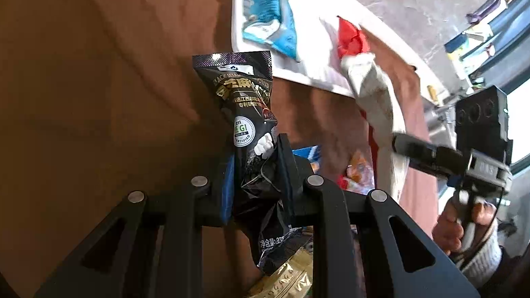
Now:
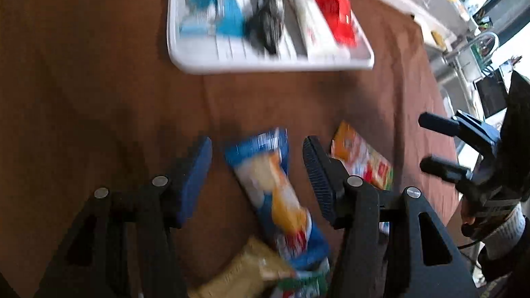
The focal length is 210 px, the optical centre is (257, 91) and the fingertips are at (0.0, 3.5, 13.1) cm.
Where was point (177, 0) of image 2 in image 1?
[241, 5]
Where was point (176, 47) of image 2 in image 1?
[242, 46]
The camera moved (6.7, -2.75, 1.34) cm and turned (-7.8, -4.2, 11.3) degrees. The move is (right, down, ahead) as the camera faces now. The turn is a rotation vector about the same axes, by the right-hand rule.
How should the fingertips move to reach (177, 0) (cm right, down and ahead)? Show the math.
In image 1: (241, 5)
Lens distortion: too large to triangulate
Estimated depth ≈ 22.5 cm
Right of the camera ≈ -9.8 cm
Down from the camera ≈ -11.2 cm
From the fingertips = (right, down, depth) − fingertips = (-9.8, -11.2, 22.5) − (0.0, 3.5, 13.1) = (-9.8, -14.7, 9.4) cm
If I closed now, would that point be between the fingertips? no
